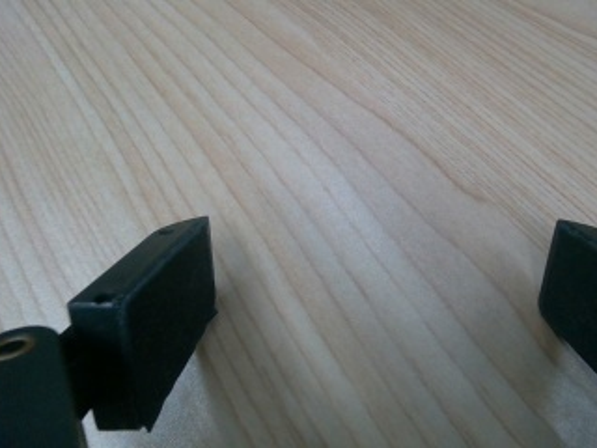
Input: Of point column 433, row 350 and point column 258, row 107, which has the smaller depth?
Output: Point column 433, row 350
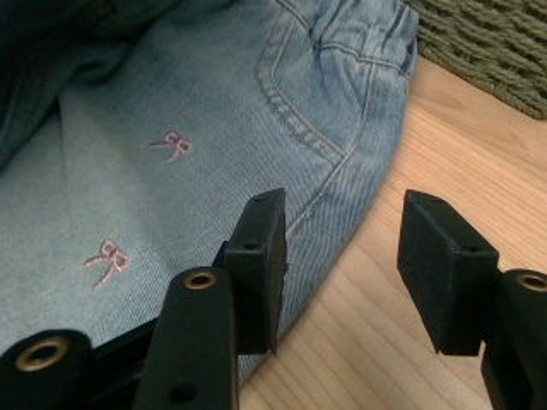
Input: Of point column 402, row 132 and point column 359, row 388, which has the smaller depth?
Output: Point column 359, row 388
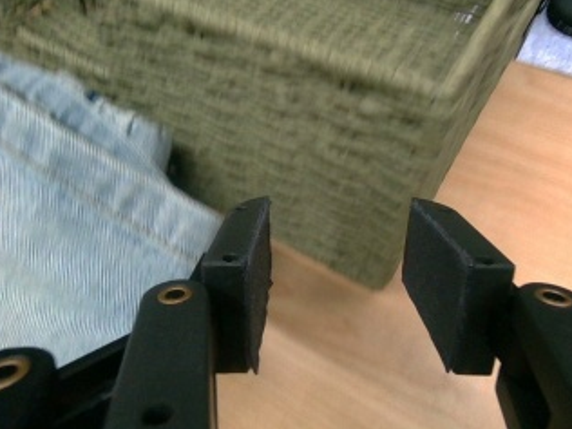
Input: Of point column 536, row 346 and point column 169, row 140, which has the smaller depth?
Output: Point column 536, row 346
